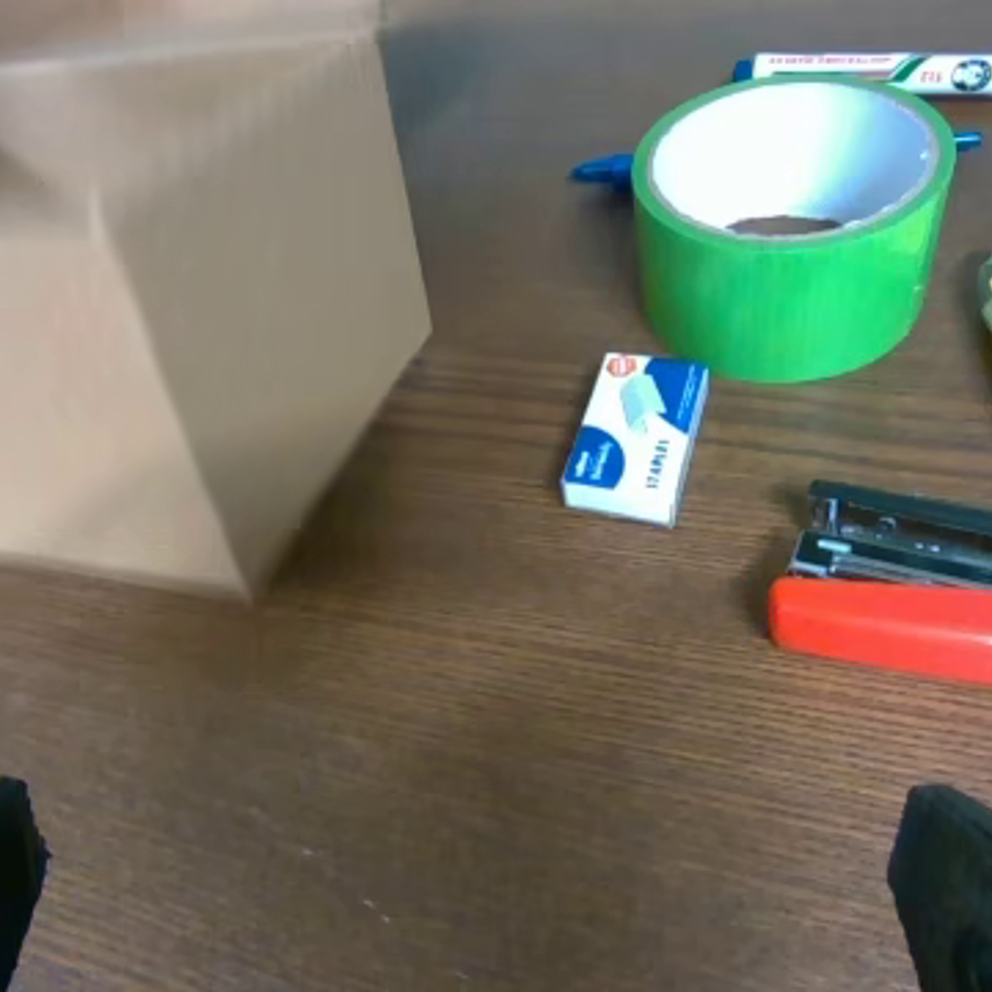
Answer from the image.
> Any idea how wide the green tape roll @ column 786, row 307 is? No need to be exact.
3 inches
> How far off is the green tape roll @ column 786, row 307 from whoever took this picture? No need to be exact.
10 inches
